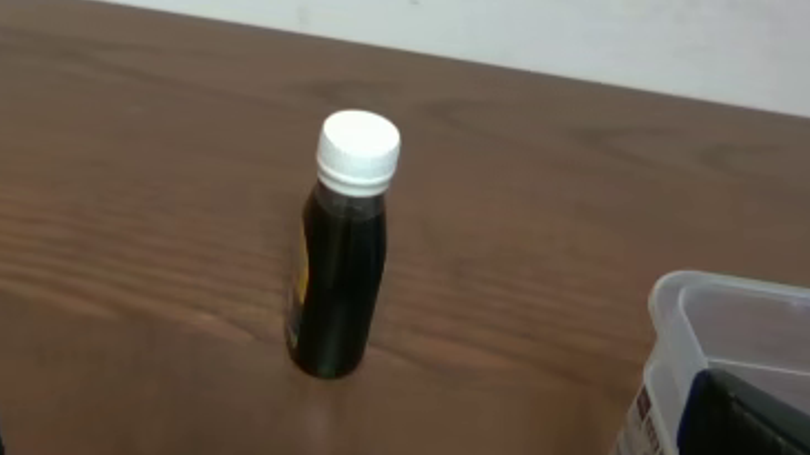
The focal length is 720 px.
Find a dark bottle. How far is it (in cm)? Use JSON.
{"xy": [345, 265], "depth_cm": 27.7}
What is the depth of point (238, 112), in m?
0.495
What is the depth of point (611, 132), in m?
0.541
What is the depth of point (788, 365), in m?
0.248
